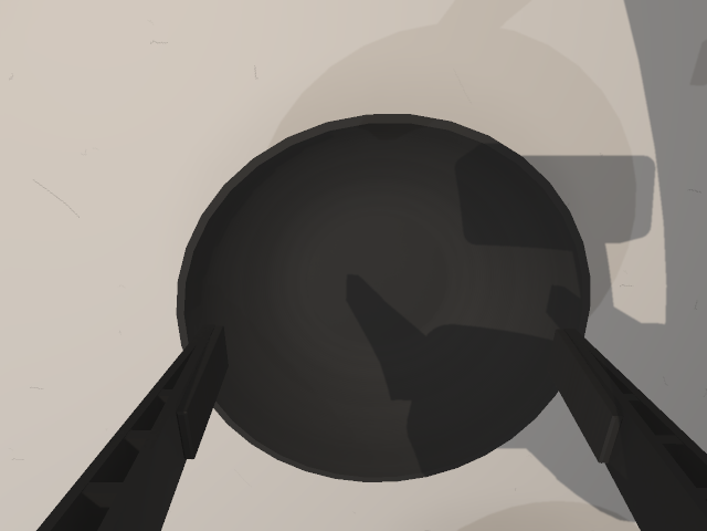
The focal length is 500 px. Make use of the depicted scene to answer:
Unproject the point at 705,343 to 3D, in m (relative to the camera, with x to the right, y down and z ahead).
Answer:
(0.182, 0.040, 0.261)

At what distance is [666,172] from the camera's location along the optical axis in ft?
0.740

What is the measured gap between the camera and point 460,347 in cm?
24.6

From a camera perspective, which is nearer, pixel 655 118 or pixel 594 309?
pixel 655 118

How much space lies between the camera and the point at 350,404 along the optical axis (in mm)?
249

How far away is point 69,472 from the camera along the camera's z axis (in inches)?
11.19

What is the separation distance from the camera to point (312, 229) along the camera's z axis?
22.7 centimetres

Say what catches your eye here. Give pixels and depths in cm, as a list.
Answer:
- bowl (384, 295): 24.2 cm

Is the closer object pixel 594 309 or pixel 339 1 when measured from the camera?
pixel 339 1

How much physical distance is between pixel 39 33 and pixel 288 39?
9.8cm

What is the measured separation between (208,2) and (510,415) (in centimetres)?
21.4

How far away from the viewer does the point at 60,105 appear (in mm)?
209

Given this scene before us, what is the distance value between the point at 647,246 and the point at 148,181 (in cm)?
23.3

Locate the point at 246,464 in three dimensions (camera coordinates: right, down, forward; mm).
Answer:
(-60, 112, 285)

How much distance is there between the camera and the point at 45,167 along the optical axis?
8.60 inches

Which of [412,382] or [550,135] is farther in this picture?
[412,382]

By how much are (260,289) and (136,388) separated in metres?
0.095

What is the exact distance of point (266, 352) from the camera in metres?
0.237
